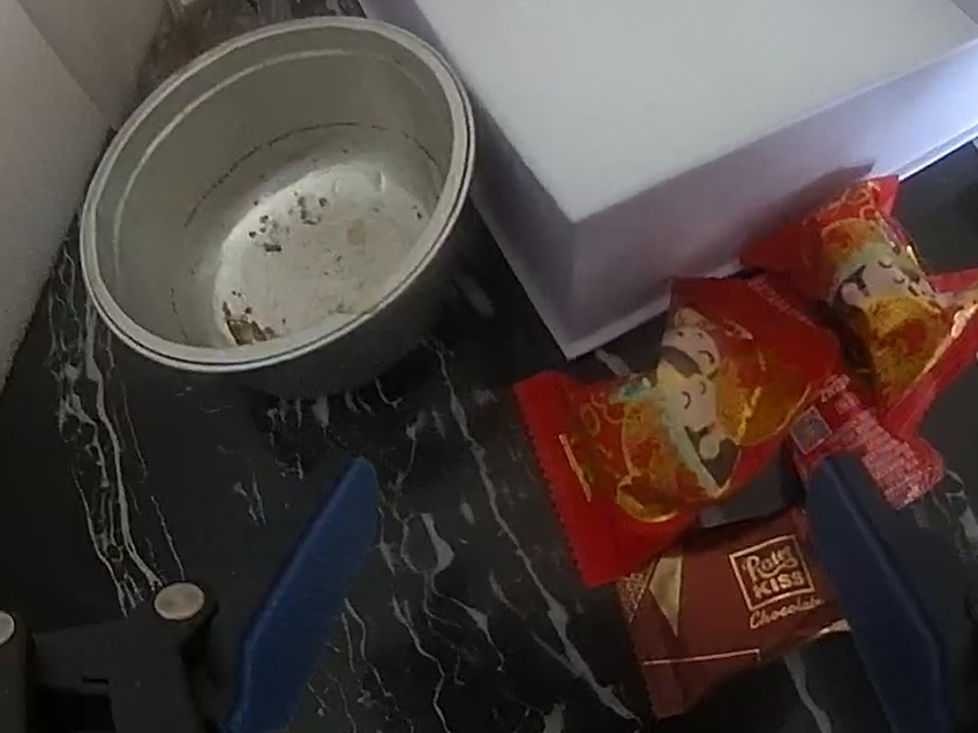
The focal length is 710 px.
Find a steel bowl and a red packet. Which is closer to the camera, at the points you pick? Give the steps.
Steel bowl: at (270, 220), depth ≈ 19.7 cm
Red packet: at (634, 454), depth ≈ 14.5 cm
Compare the depths: 14.5 < 19.7
Answer: red packet
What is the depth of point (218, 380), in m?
0.174
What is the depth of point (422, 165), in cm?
18.8
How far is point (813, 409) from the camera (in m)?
0.165
